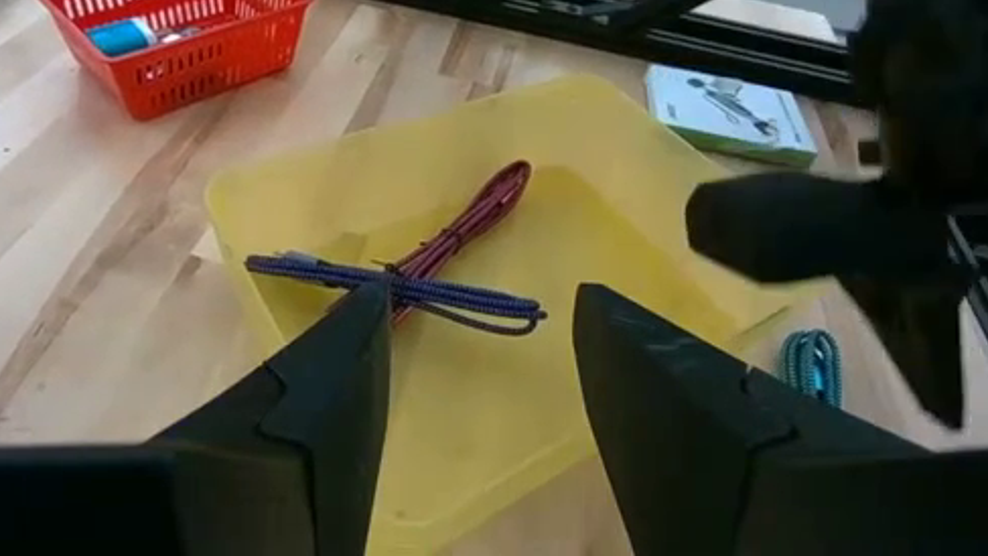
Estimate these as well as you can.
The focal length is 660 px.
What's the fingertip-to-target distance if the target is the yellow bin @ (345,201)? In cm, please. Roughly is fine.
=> about 27 centimeters
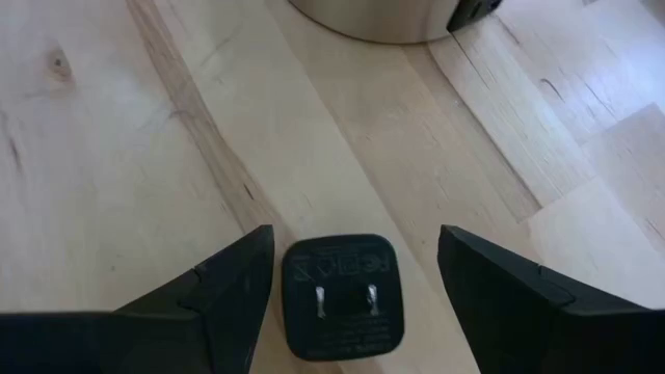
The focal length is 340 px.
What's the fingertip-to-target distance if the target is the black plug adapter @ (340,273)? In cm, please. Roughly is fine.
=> about 2 centimeters
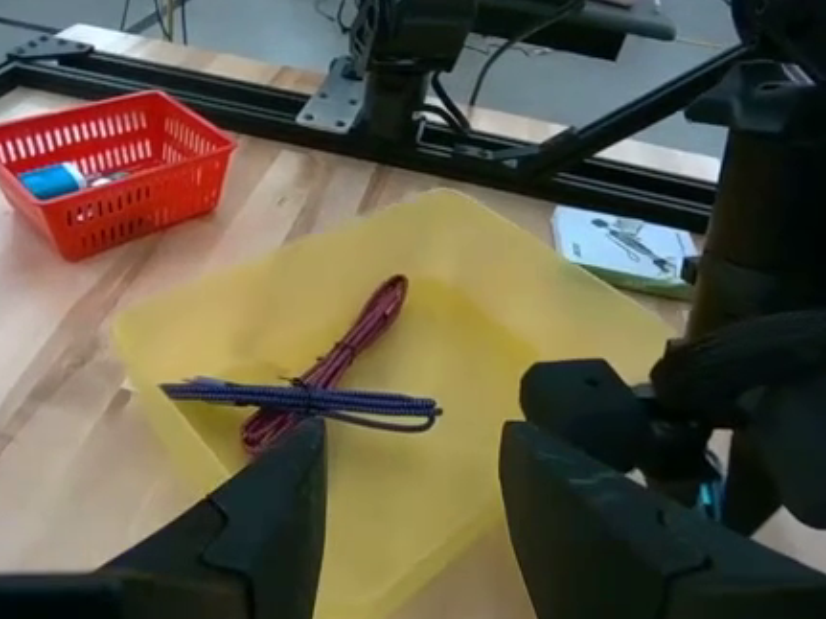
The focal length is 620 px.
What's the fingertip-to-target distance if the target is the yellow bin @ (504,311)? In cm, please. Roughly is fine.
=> about 34 centimeters
